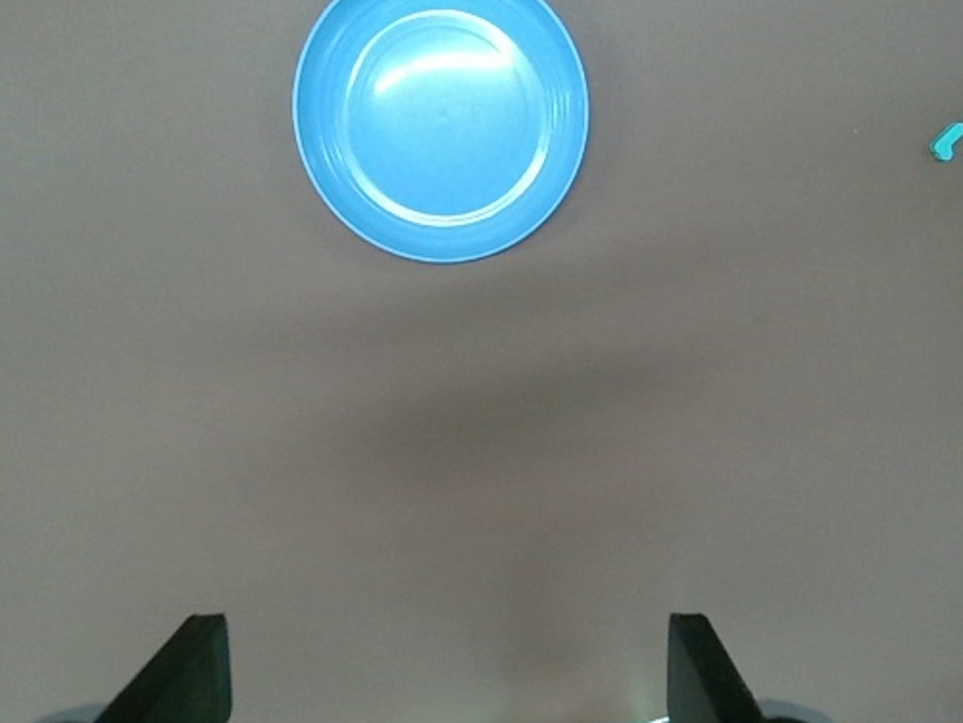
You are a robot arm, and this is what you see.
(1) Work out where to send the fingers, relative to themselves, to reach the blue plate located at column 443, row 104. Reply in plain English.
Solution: To get to the blue plate: 2.8 cm left, 19.9 cm up and 36.9 cm forward.
